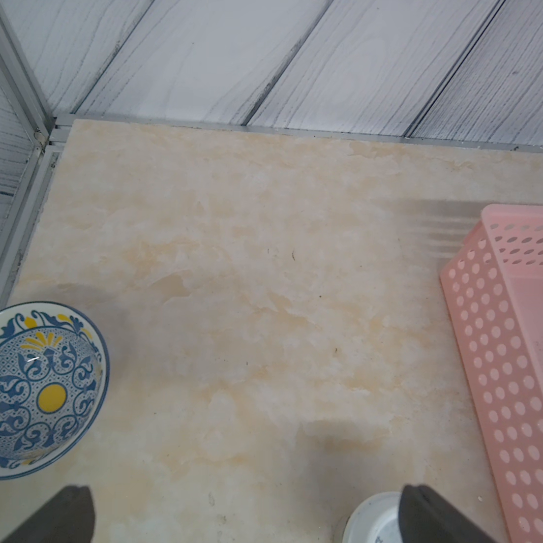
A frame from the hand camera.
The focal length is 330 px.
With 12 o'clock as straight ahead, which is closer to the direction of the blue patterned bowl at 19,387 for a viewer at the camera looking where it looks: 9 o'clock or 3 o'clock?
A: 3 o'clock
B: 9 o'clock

B

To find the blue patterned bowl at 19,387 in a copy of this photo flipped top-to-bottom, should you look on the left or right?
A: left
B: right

A

